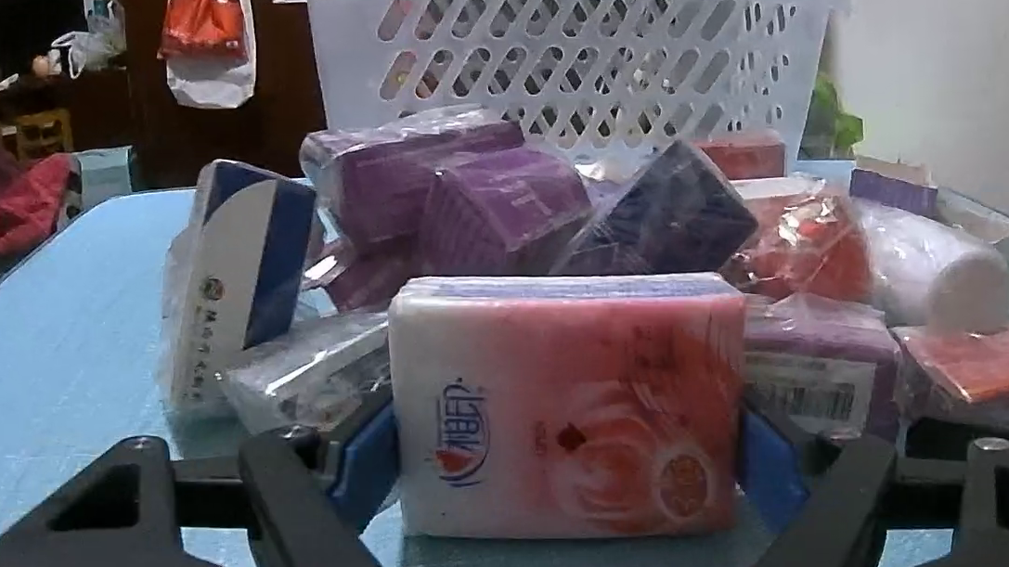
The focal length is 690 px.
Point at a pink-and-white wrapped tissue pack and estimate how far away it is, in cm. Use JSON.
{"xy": [571, 405], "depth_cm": 12.1}
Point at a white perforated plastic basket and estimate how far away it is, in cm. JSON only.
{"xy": [566, 48], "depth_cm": 30.1}
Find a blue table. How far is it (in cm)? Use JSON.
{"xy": [9, 327], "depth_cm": 22.1}
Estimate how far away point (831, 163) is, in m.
0.492
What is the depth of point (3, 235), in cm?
72.9
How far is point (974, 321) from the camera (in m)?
0.198
